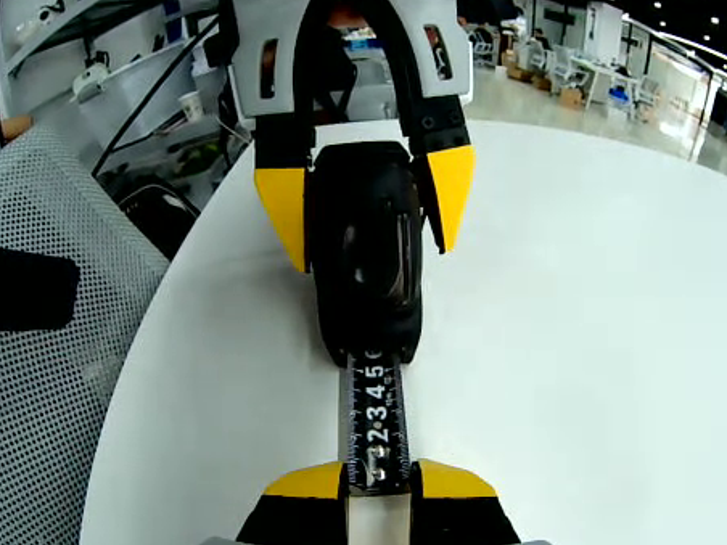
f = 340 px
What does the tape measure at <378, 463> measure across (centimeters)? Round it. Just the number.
2
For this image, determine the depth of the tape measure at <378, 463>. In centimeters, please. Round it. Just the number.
11
